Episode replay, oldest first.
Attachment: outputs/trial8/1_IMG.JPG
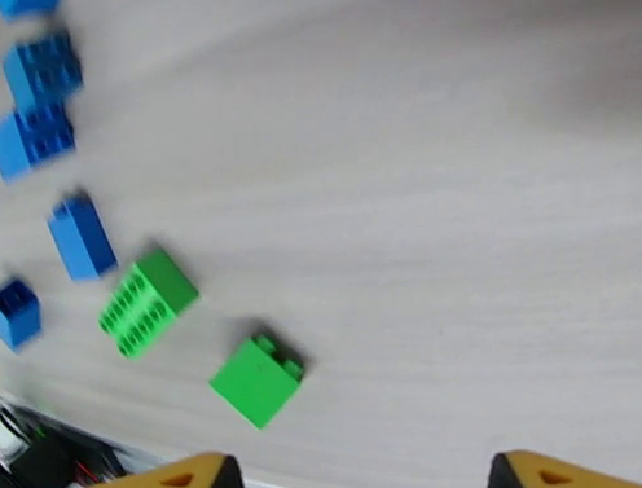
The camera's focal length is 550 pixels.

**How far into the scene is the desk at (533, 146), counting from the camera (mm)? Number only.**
155

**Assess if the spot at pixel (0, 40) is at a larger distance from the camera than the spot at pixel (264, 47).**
yes

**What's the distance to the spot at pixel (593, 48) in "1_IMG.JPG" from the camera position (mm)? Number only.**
134

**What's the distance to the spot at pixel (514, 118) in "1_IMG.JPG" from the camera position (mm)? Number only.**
154

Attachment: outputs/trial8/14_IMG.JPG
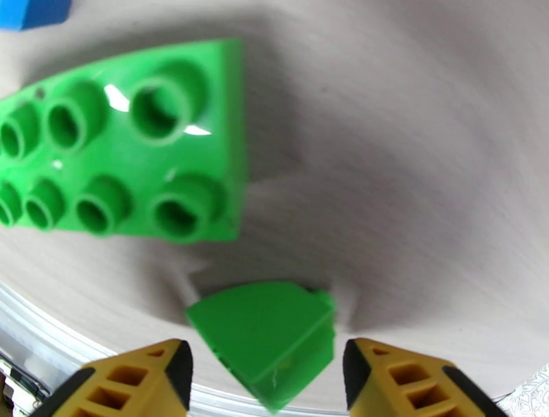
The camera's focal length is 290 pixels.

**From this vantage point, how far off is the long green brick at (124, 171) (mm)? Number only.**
40

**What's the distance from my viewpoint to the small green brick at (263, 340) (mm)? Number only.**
64

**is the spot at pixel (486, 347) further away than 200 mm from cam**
no

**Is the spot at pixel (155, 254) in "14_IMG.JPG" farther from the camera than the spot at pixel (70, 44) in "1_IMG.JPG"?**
no

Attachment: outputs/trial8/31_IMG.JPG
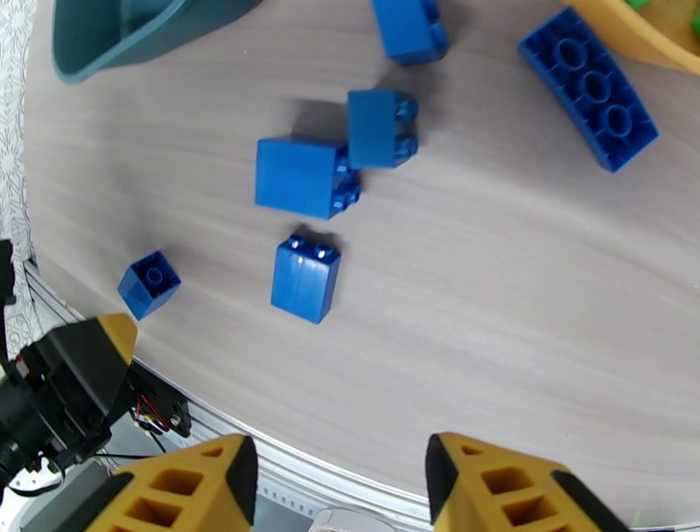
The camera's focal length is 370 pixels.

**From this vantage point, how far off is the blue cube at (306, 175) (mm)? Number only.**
152

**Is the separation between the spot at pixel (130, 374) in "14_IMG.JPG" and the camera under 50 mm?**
no

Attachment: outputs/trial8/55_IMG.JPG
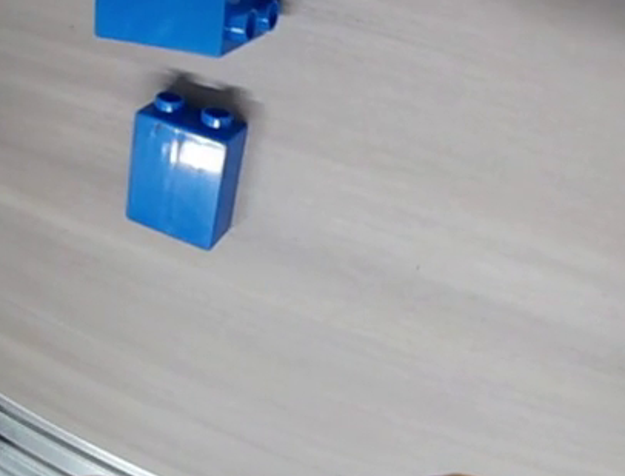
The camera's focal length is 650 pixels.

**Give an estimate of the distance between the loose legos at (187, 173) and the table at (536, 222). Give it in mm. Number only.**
103

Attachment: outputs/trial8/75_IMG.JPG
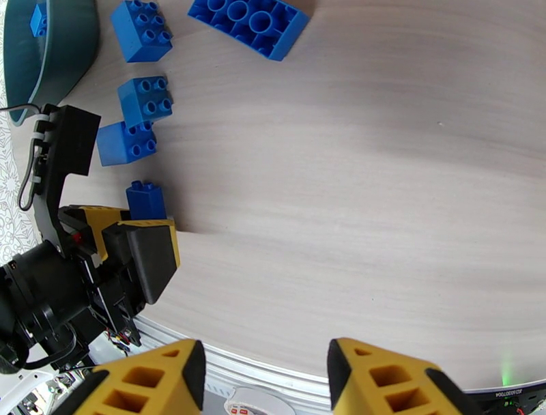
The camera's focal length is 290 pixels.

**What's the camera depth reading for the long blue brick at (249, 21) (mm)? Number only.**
124

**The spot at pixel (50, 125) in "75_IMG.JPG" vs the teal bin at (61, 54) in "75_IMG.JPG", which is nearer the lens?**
spot at pixel (50, 125) in "75_IMG.JPG"

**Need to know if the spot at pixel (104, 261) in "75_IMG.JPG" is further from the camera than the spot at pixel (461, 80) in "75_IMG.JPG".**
yes

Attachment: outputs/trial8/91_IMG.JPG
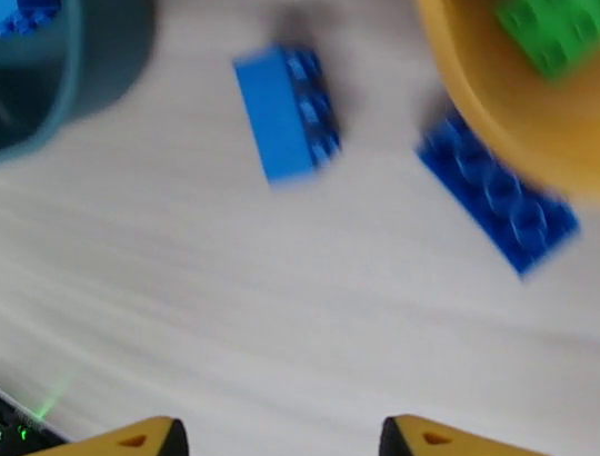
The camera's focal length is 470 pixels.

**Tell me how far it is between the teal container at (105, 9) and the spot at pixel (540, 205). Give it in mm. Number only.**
174

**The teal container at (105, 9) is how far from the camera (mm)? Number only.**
148

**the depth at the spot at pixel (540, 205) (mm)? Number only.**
150

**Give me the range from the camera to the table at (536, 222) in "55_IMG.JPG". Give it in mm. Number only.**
179

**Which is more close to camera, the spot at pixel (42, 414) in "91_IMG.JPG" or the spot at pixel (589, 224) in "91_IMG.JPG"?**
spot at pixel (589, 224) in "91_IMG.JPG"

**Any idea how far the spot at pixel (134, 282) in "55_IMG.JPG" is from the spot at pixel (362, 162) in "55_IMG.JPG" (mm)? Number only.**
103

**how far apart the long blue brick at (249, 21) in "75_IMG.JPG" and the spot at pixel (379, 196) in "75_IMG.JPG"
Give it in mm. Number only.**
122

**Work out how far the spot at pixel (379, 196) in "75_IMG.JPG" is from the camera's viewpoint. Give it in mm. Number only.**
160

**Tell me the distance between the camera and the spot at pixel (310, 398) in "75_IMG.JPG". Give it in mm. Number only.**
272

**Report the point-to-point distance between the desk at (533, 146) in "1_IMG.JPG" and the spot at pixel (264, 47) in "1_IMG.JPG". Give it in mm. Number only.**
98

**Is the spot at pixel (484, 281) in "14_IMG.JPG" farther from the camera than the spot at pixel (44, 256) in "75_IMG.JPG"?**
no

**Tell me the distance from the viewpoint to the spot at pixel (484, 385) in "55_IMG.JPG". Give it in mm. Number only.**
210

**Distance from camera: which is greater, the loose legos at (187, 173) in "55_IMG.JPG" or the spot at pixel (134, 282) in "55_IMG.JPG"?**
spot at pixel (134, 282) in "55_IMG.JPG"

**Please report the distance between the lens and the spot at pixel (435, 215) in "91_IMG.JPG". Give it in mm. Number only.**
185

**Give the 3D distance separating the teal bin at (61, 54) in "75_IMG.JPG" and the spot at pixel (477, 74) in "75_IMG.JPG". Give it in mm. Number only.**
290

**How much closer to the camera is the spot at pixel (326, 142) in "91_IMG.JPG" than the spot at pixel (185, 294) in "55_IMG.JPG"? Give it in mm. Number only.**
63

